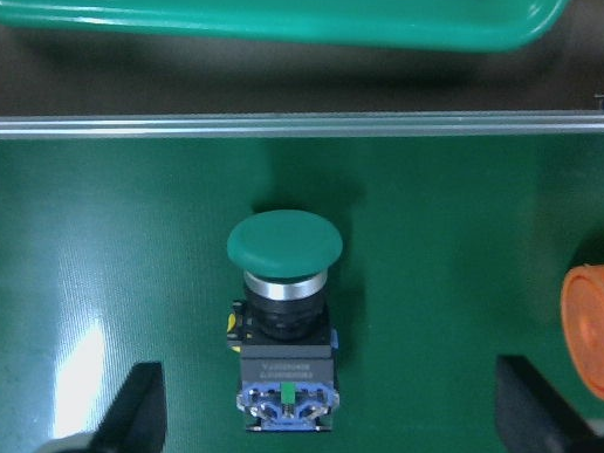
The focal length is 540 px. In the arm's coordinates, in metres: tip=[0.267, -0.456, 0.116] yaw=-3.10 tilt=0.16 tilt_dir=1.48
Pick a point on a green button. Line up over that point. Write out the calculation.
Green button: at (281, 244)
Going straight down, the gripper lands at: (321, 314)
Error right in the image ≈ -0.013 m
Error up in the image ≈ 0.026 m
Image right, in the arm's axes = (cos(yaw), sin(yaw)) = (cos(-3.10), sin(-3.10)) = (-0.999, -0.042)
Image up, in the arm's axes = (-sin(yaw), cos(yaw)) = (0.042, -0.999)
Move = error right · image right + error up · image up = -0.013 · (-0.999, -0.042) + 0.026 · (0.042, -0.999) = (0.014, -0.025) m
New position = tip + move = (0.267, -0.456) + (0.014, -0.025) = (0.281, -0.481) m
Distance to move = √(0.014² + (-0.025)²) = 0.029 m
Lined up already (within 0.02 m)? 0.029 ≥ 0.02, so no
